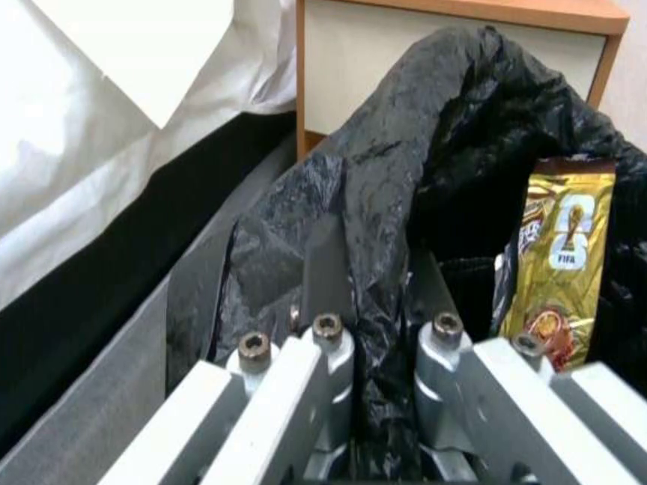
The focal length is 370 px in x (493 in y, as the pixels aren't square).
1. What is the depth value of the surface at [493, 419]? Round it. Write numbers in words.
eight centimetres
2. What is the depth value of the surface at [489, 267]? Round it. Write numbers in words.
eighteen centimetres
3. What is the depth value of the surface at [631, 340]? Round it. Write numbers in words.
nineteen centimetres
